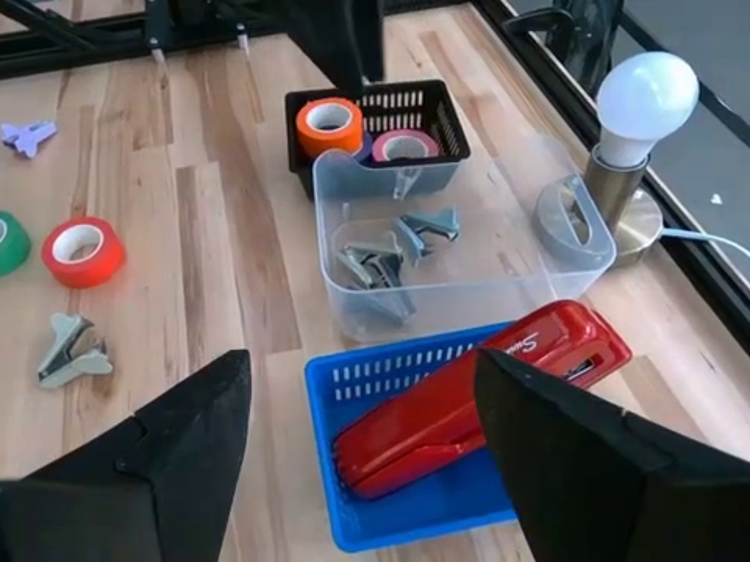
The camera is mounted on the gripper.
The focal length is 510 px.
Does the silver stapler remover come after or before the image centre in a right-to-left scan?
After

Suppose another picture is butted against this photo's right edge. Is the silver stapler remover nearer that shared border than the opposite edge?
No

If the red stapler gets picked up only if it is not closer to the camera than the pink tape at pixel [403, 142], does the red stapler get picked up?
No

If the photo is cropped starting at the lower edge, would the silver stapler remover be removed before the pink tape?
Yes

